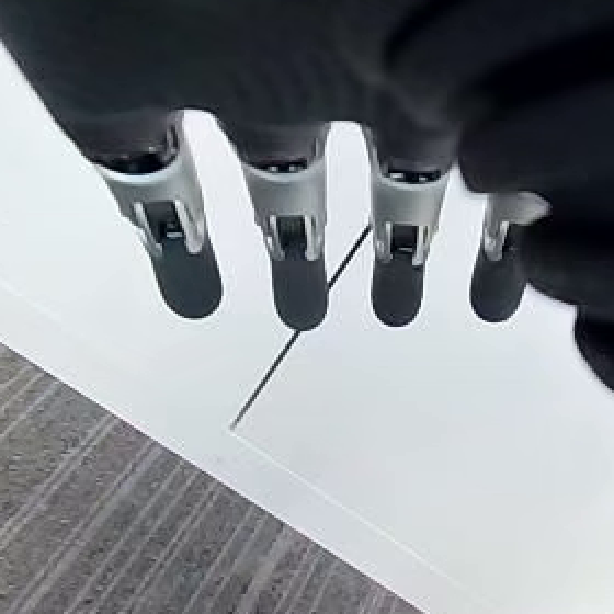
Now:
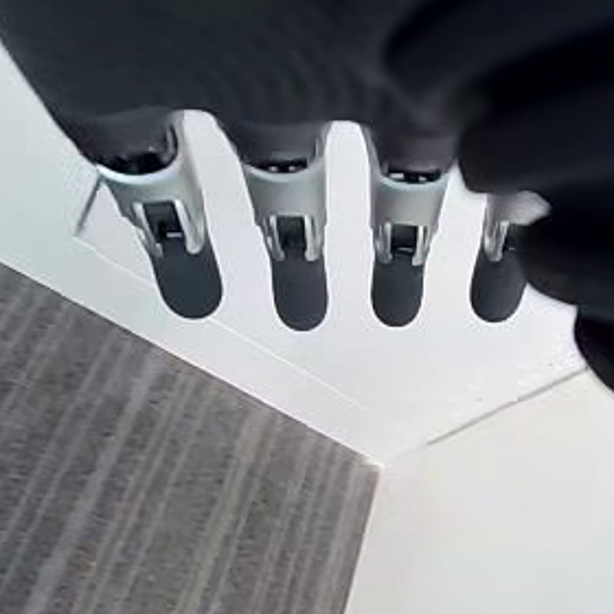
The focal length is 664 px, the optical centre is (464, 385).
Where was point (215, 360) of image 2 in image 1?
[337, 541]
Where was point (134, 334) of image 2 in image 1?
[268, 513]
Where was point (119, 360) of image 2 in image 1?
[251, 539]
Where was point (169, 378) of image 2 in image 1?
[295, 557]
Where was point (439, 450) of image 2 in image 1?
out of view
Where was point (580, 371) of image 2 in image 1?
out of view
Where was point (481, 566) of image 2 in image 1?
out of view
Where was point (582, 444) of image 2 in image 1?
out of view
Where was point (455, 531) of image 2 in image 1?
out of view
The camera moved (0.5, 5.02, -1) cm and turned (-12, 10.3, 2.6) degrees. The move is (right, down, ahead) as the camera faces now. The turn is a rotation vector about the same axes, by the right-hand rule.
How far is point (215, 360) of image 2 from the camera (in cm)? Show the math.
Match in image 1: (337, 541)
Lens distortion: small
With the camera's turn undone = (337, 541) rotated by (12, -10.3, -2.6) degrees = (217, 411)
Parallax in y = 411 − 360 = 51 px
Pixels from centre = 411 − 385 = 26 px
Depth = (focal length × move down − pixels from centre × move ahead) ÷ parallax = (664 × 5.02 − 26 × (-1)) ÷ 51 = (3333.28 − (-26)) ÷ 51 = 3359.28 ÷ 51 = 65.9 cm
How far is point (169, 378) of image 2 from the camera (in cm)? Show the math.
Match in image 1: (295, 557)
Lens distortion: small
With the camera's turn undone = (295, 557) rotated by (12, -10.3, -2.6) degrees = (174, 430)
Parallax in y = 430 − 378 = 52 px
Pixels from centre = 430 − 385 = 45 px
Depth = (focal length × move down − pixels from centre × move ahead) ÷ parallax = (664 × 5.02 − 45 × (-1)) ÷ 52 = (3333.28 − (-45)) ÷ 52 = 3378.28 ÷ 52 = 65.0 cm
